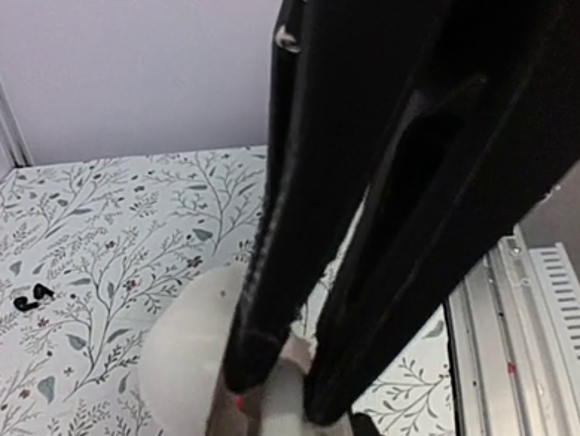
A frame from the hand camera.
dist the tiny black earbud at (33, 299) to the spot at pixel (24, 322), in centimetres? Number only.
3.7
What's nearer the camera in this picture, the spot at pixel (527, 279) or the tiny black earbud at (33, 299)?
spot at pixel (527, 279)
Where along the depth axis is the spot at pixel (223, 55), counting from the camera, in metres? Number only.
0.733
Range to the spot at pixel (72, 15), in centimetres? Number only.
71.9
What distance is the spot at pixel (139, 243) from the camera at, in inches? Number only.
23.3
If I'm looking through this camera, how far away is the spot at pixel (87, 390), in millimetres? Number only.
414
